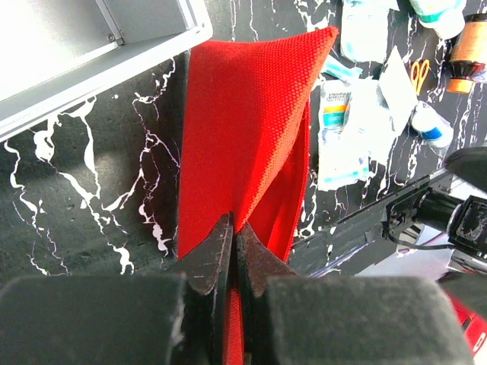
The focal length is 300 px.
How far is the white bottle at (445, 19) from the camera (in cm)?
34.8
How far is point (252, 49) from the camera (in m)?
0.127
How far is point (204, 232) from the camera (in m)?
0.163
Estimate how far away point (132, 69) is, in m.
0.100
